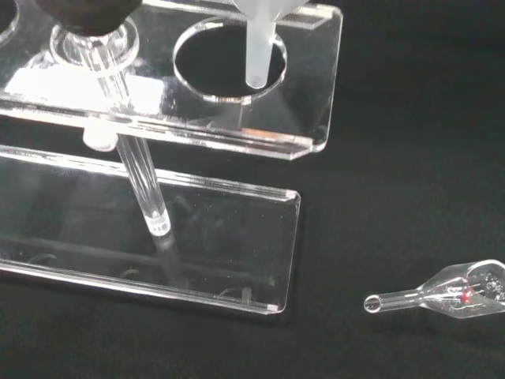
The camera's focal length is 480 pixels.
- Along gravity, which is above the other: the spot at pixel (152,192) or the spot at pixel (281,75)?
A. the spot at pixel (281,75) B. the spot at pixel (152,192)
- A.
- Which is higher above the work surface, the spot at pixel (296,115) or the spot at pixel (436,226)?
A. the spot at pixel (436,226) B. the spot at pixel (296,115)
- B.
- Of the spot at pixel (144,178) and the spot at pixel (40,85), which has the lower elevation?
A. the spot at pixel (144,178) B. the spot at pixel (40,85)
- A.
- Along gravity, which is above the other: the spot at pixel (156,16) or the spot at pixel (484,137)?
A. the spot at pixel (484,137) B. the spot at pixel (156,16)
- B.
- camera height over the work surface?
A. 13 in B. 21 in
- A.
